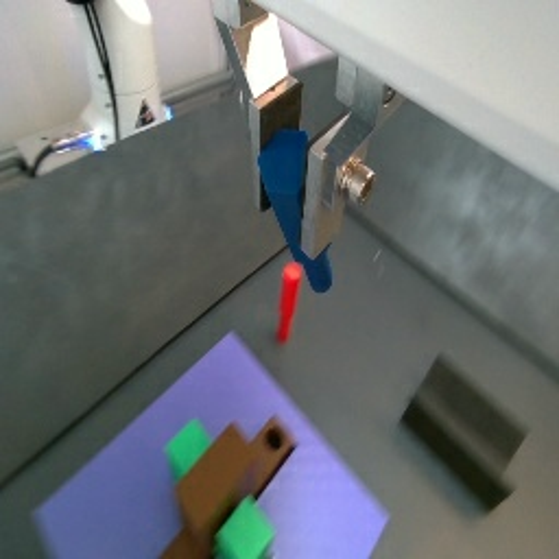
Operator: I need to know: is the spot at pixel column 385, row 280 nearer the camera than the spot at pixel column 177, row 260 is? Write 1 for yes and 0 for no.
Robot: 0
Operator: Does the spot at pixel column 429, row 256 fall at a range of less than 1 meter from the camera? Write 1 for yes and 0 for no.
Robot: 1
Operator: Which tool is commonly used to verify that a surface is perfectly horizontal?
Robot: A spirit level.
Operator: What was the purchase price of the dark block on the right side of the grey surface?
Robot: The photo cannot tell us its price.
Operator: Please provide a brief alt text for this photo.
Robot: Robot gripper above a grey workspace with assorted parts.
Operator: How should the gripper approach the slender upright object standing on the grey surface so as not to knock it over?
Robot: Slowly, from directly above.
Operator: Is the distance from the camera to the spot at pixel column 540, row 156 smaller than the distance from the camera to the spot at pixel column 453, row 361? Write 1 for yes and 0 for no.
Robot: 1
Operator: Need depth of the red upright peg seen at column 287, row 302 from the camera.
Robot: Around 0.444 meters
